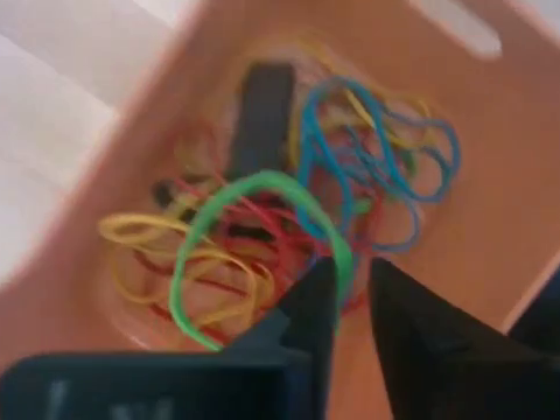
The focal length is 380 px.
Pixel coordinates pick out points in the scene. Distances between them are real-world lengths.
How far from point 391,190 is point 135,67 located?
132mm

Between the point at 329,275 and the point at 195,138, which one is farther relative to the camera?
the point at 195,138

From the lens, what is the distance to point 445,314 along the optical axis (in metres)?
0.066

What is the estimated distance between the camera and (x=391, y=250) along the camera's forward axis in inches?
6.97

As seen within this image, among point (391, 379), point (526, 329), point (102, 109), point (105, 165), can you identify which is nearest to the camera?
point (391, 379)

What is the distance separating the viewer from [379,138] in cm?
16.7

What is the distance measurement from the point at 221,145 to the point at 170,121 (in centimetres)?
2.6

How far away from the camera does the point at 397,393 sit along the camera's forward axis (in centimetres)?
7.7

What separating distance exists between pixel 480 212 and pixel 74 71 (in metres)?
0.194

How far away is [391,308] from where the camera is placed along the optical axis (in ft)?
0.259

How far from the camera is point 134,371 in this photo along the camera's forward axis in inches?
1.44

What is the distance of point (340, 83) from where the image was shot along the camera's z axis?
0.170m

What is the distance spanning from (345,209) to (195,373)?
13.9cm

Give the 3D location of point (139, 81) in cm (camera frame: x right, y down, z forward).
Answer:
(-6.5, -6.0, 18.3)

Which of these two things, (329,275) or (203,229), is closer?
(329,275)

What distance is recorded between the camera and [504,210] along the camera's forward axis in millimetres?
139

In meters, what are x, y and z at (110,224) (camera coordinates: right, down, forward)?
(-0.064, 0.006, 0.152)
